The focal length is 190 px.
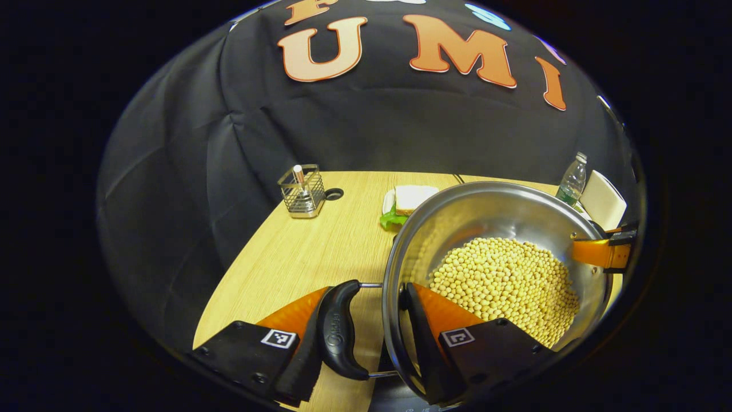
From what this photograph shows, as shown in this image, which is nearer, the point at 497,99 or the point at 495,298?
the point at 495,298

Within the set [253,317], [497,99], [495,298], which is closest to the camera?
[495,298]

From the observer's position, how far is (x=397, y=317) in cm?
9.1

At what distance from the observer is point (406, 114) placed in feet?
1.499

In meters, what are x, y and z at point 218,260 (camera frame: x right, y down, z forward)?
(-0.503, 0.208, 0.447)

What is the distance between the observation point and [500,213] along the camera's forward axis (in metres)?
0.196

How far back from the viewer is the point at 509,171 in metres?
0.512

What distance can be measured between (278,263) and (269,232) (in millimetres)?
118

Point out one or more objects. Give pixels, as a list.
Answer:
- wire basket (301, 191)

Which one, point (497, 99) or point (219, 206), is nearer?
point (497, 99)

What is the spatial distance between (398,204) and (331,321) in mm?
326

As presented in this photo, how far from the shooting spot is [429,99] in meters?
0.408

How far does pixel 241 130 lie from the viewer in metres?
0.474

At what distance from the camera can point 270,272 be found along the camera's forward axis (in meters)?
0.307

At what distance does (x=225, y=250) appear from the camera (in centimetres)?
47.9

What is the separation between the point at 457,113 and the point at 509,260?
1.538 feet

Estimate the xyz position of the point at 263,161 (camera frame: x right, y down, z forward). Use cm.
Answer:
(-37.0, -19.0, 57.4)

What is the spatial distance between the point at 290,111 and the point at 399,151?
40.0 cm
